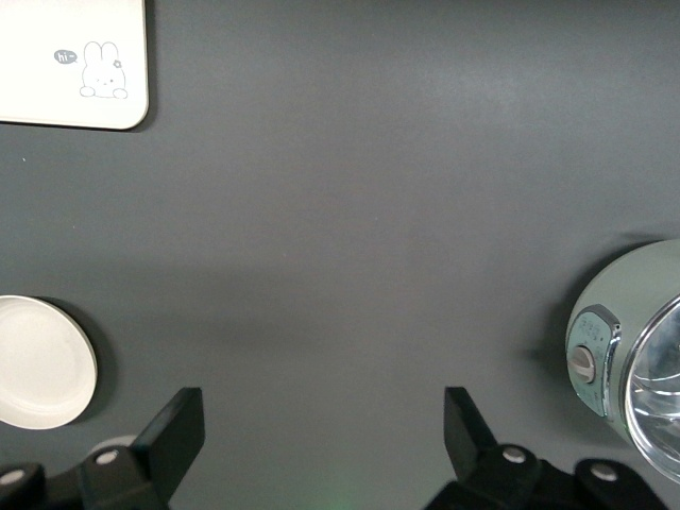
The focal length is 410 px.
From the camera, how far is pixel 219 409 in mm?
583

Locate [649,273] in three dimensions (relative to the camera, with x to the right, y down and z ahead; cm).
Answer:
(32.6, 1.8, 43.3)

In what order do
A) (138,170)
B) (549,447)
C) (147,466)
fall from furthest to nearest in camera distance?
1. (549,447)
2. (138,170)
3. (147,466)

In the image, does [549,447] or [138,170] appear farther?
[549,447]

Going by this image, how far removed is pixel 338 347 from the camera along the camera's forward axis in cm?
55.1

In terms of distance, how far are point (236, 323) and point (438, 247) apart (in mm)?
284

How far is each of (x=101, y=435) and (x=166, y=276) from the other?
0.28 meters

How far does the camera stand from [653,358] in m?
0.48

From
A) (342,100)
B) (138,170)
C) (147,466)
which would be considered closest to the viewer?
(147,466)

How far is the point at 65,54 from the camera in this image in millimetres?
488

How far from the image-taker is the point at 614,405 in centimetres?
41.6

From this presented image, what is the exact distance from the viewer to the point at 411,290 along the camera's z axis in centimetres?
52.9

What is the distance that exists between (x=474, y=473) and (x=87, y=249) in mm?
578

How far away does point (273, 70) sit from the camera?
48.0cm

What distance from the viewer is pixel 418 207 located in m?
0.51

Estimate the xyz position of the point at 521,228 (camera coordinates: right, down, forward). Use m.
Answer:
(0.219, -0.034, 0.504)

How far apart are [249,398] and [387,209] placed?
0.33 meters

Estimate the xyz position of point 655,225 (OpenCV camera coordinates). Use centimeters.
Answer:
(37.9, -3.7, 49.4)

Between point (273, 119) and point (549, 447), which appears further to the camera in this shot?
point (549, 447)

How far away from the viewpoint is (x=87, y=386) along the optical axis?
569 mm

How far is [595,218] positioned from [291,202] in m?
0.37

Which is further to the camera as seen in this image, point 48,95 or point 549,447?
point 549,447

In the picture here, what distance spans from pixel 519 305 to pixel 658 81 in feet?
0.98
